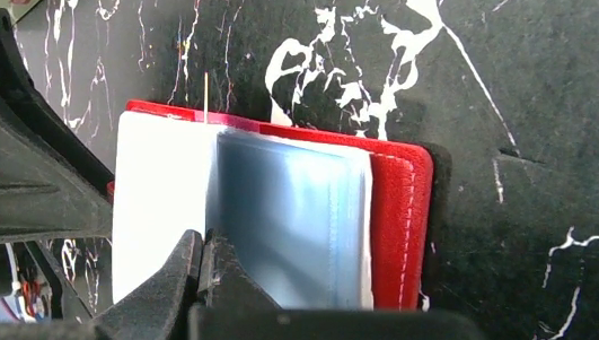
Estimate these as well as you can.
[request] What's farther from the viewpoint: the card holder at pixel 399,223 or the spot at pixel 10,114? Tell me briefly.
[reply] My answer is the spot at pixel 10,114.
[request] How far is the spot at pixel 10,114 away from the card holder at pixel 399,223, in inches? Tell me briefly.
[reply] Approximately 6.4 inches.
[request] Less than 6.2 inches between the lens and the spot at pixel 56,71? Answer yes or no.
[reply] No.
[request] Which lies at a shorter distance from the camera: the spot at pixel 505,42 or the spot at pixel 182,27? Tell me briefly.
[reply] Closer: the spot at pixel 505,42
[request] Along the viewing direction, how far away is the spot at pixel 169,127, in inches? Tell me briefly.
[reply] 7.0 inches from the camera.
